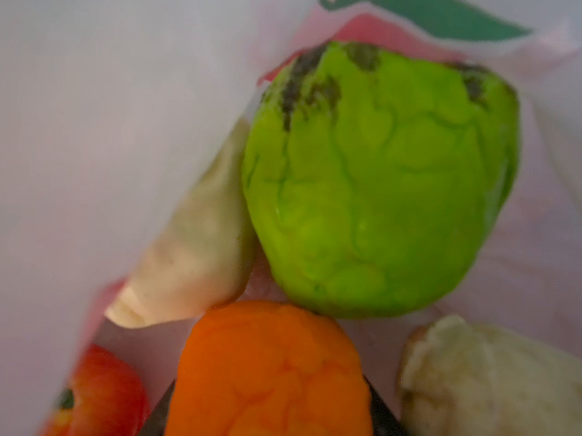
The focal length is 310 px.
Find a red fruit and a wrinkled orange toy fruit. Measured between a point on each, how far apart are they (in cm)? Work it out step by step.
Red fruit: pixel (93, 425), depth ≈ 9.9 cm
Wrinkled orange toy fruit: pixel (268, 406), depth ≈ 6.4 cm
Offset across the image ≈ 6.1 cm
Depth offset = 9.9 − 6.4 = 3.5 cm
Total distance = √(offset across the image² + depth offset²) = √(6.1² + 3.5²) = 7.0 cm
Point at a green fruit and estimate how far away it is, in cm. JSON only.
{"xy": [379, 164], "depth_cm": 6.5}
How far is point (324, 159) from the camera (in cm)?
6.9
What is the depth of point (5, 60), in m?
0.195
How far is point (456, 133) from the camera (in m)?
0.064
